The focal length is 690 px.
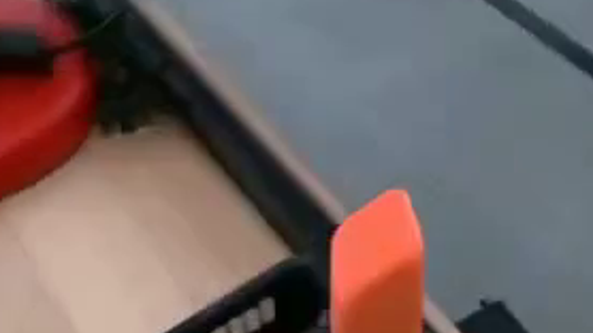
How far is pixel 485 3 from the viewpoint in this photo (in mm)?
1887

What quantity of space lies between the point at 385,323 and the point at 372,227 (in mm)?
15

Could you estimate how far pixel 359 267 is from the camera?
88 millimetres

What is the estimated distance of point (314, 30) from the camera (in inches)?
70.54

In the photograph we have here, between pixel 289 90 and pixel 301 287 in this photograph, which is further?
pixel 289 90

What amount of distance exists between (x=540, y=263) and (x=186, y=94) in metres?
1.139

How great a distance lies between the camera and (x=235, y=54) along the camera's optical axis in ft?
5.661

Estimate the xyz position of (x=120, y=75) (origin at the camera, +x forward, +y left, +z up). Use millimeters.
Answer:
(362, 90, 45)

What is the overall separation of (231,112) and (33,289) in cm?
12.4

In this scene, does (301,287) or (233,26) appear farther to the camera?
(233,26)

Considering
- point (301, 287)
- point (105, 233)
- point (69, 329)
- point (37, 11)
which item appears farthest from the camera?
point (37, 11)

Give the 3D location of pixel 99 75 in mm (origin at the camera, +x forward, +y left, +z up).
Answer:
(359, 100, 45)

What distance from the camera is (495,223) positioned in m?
1.402

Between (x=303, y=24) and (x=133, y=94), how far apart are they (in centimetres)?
148.1

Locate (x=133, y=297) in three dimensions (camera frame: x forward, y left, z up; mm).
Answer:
(298, 71, -57)

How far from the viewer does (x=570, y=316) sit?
1.262 meters

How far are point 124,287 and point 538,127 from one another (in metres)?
1.436

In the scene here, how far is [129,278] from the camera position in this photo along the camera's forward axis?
0.304 m

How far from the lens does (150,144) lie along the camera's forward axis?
1.173 ft

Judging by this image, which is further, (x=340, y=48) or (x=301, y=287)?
(x=340, y=48)

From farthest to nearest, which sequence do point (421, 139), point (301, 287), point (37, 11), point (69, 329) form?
point (421, 139) > point (37, 11) > point (69, 329) > point (301, 287)

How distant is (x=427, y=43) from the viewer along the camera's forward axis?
1.769 metres

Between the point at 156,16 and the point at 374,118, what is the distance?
1.246 m
